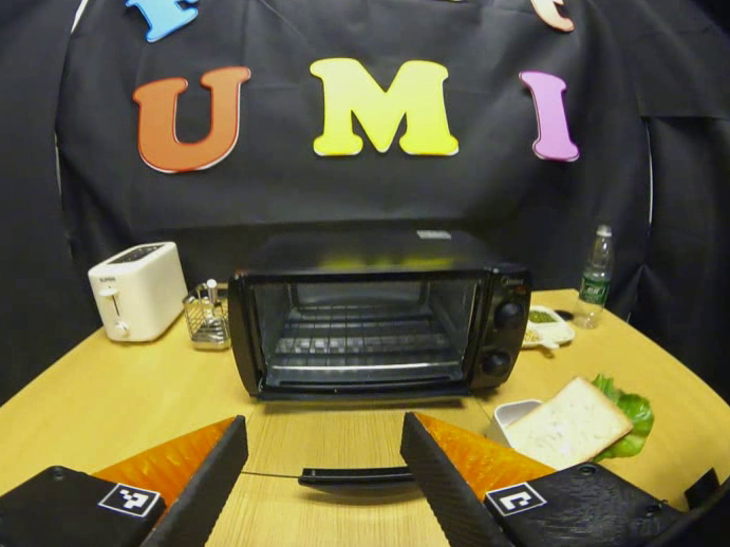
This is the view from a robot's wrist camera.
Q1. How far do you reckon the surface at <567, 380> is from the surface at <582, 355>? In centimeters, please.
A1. Approximately 8.5cm.

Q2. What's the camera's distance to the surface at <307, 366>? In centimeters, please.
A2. The depth is 38.5cm.

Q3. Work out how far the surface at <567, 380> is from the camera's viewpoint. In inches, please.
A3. Maybe 15.0in.

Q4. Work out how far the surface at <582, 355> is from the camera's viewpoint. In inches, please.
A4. I'd say 17.2in.

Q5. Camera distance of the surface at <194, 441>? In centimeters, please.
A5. Depth: 10.1cm.

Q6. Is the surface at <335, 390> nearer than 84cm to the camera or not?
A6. Yes.

